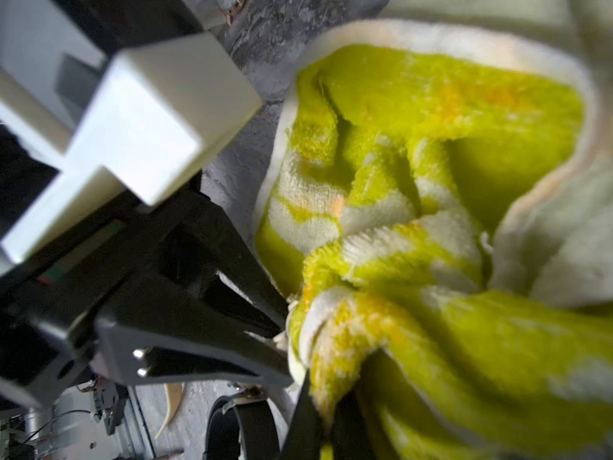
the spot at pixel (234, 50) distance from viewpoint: 20 centimetres
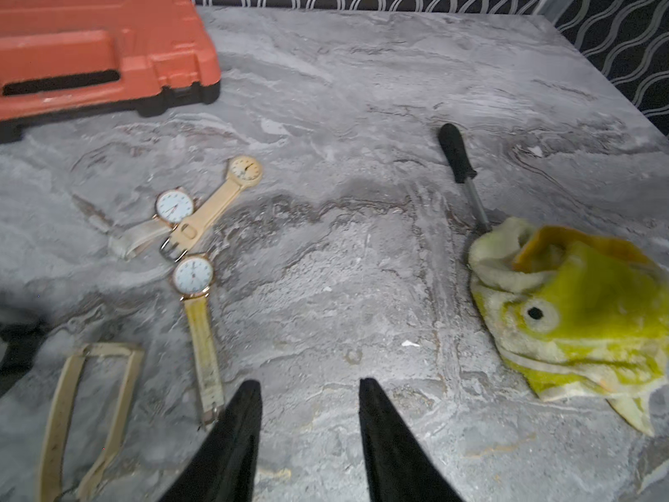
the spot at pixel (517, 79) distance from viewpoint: 48 centimetres
